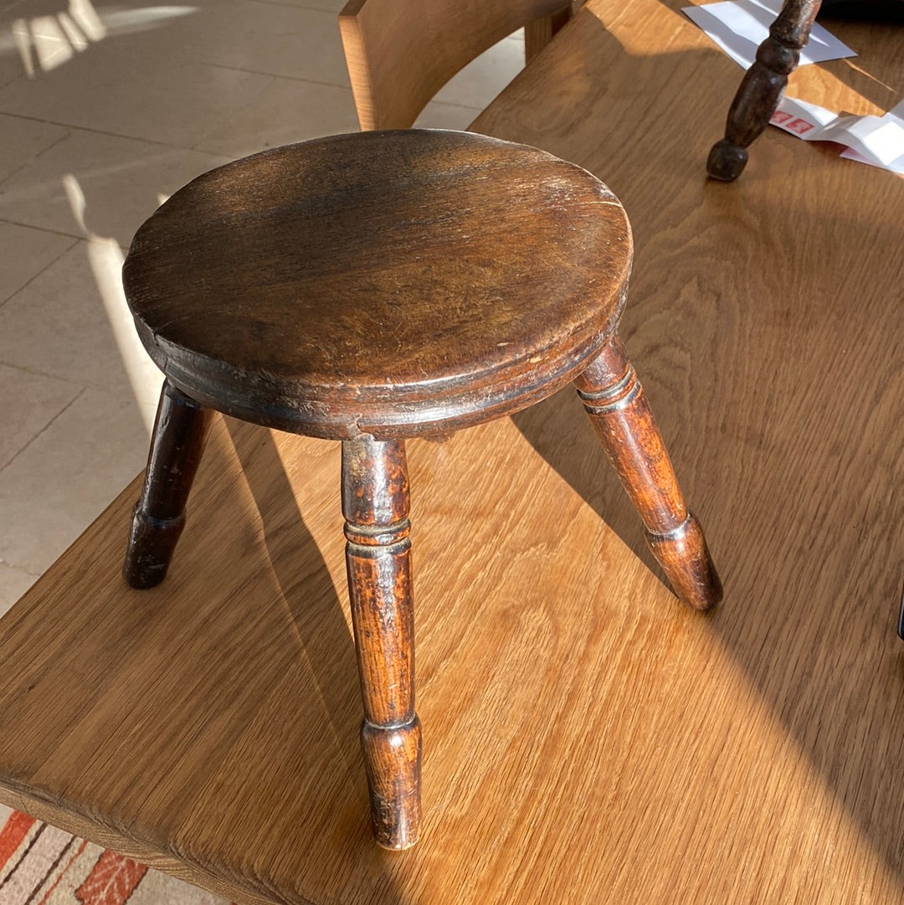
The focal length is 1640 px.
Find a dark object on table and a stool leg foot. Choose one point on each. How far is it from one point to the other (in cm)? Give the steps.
Dark object on table: pixel (389, 358), depth ~ 71.9 cm
Stool leg foot: pixel (382, 630), depth ~ 78.4 cm
Offset in the image plane ~ 12.7 cm
Depth offset = 78.4 - 71.9 = 6.5 cm
Total distance = sqrt(offset in the image plane**2 + depth offset**2) = sqrt(12.7**2 + 6.5**2) = 14.3 cm
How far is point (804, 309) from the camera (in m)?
1.17
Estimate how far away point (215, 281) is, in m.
0.77
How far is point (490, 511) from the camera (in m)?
1.03
